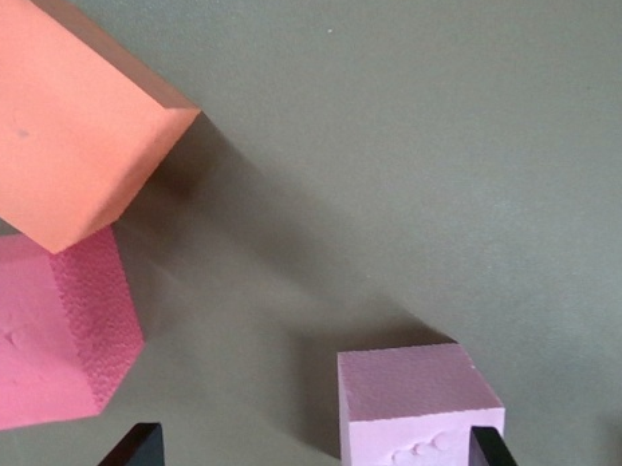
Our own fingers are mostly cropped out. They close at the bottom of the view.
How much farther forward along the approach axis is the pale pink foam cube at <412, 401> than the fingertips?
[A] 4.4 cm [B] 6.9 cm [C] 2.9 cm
A

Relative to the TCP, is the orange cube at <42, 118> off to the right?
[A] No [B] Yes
A

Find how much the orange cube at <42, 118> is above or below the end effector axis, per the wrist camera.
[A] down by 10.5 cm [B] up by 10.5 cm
B

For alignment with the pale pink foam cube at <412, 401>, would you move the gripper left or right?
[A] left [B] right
B

